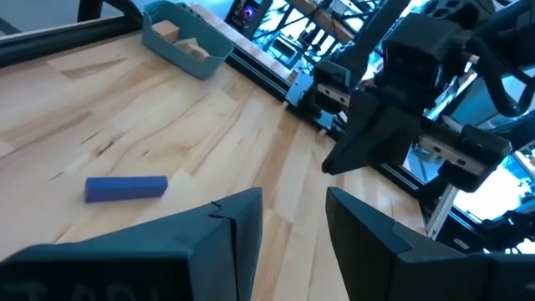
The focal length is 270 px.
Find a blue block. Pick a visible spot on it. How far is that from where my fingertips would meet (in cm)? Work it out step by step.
Where the fingertips would meet: at (295, 200), depth ≈ 11.0 cm
Blue block: at (125, 188), depth ≈ 27.6 cm
Forward = object depth - fingertip depth = 27.6 - 11.0 = 16.6 cm
Right of the fingertips ≈ -15.8 cm
Down from the fingertips ≈ 1.7 cm
Distance = sqrt(forward^2 + right^2 + down^2) = sqrt(16.6^2 + (-15.8)^2 + 1.7^2) = 23.0 cm
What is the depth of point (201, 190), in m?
0.35
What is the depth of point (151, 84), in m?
0.42
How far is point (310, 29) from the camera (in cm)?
297.0
